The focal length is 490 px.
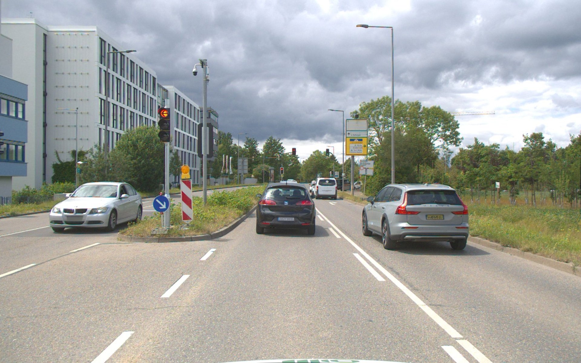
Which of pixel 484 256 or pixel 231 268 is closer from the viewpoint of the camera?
pixel 231 268

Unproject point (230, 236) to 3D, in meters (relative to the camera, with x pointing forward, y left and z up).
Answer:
(13.15, 1.74, -1.49)

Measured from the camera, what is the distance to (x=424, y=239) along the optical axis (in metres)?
10.4

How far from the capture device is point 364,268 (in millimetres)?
8769

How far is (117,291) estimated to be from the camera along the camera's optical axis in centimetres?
678

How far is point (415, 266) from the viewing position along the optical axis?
8956 mm

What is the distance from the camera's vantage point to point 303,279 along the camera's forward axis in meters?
7.67

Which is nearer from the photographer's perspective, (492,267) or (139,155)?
(492,267)

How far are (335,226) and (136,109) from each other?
208 ft

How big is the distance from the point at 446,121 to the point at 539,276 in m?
59.2

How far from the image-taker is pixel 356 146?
162ft

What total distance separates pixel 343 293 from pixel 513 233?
7.11m

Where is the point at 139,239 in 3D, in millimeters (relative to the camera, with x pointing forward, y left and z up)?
(11914, 3806, -1407)

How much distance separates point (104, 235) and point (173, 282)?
716 cm

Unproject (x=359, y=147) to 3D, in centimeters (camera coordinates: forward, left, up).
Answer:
(4926, -643, 295)

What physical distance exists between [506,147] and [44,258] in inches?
1603

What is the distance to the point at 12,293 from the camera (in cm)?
665

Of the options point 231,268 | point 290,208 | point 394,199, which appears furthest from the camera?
point 290,208

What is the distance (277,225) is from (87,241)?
4.83m

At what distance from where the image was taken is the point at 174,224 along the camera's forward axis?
1430 centimetres

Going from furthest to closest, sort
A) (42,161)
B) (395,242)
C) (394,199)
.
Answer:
(42,161)
(394,199)
(395,242)

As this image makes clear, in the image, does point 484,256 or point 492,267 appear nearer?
point 492,267

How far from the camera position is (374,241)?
12619mm
